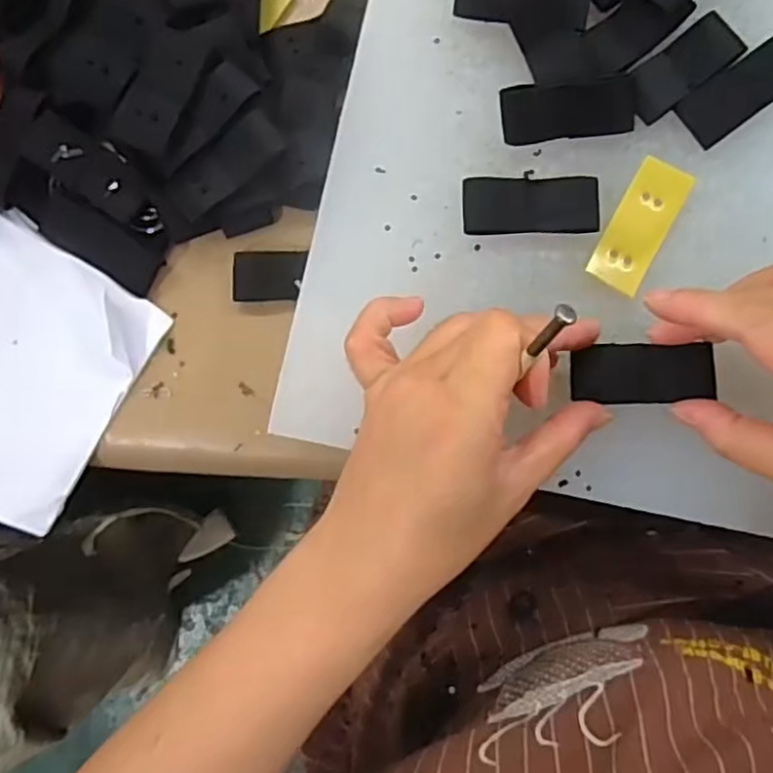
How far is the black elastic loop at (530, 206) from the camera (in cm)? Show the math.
Opposite edges: (462, 206), (599, 206)
Physical size ≈ 6.3 cm
Size in the image = 599 − 462 = 137 px
Focal length ≈ 660 px
Depth = focal length × physical size ÷ size in the image = 660 × 6.3 ÷ 137 = 30.4 cm
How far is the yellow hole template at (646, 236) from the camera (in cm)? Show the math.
Opposite edges: (673, 165), (607, 286)
Physical size ≈ 6.3 cm
Size in the image = √((673 − 607)² + (286 − 165)²) = 138 px
Depth = focal length × physical size ÷ size in the image = 660 × 6.3 ÷ 138 = 30.1 cm
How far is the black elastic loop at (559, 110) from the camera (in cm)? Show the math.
Opposite edges: (500, 117), (634, 102)
Physical size ≈ 6.2 cm
Size in the image = √((634 − 500)² + (117 − 102)²) = 135 px
Depth = focal length × physical size ÷ size in the image = 660 × 6.2 ÷ 135 = 30.3 cm
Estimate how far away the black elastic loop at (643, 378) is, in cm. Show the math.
Opposite edges: (569, 375), (716, 373)
Physical size ≈ 6.3 cm
Size in the image = √((716 − 569)² + (375 − 373)²) = 147 px
Depth = focal length × physical size ÷ size in the image = 660 × 6.3 ÷ 147 = 28.3 cm
